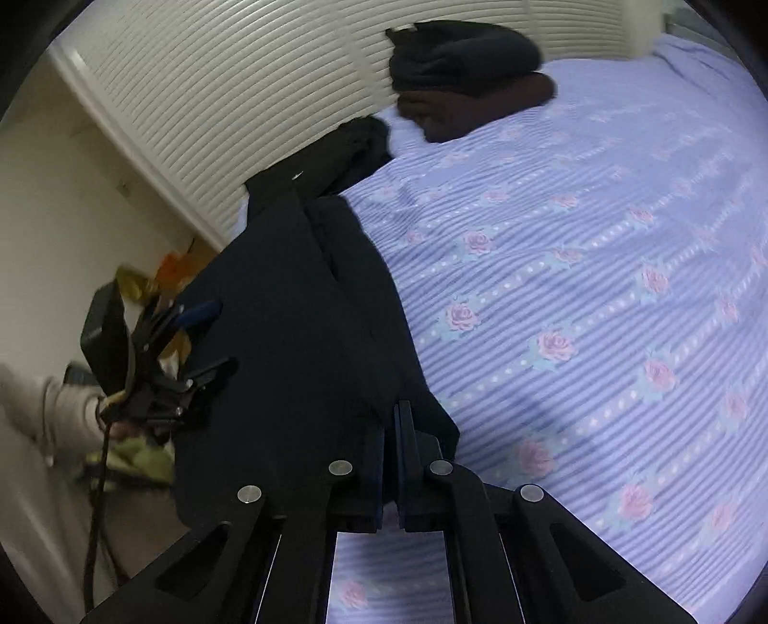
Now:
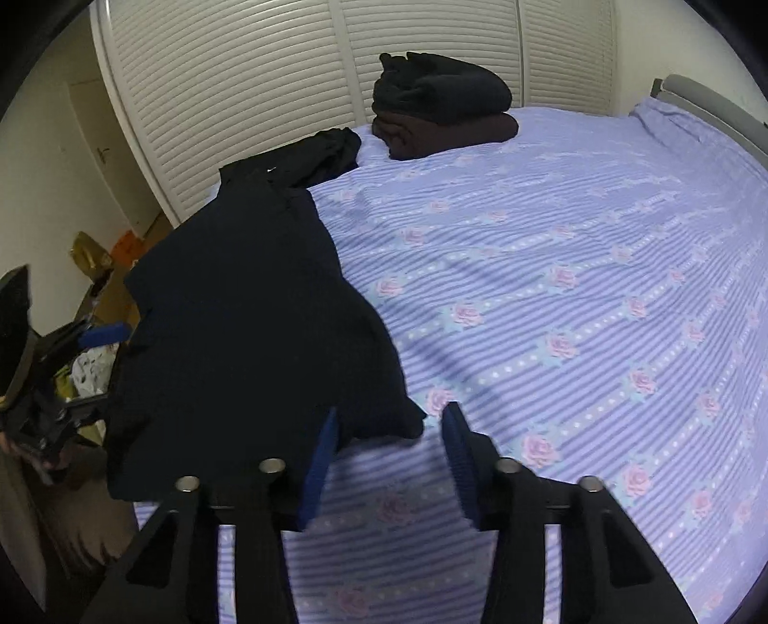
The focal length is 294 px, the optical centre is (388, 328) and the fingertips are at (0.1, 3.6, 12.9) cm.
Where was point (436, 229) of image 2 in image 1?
[503, 231]
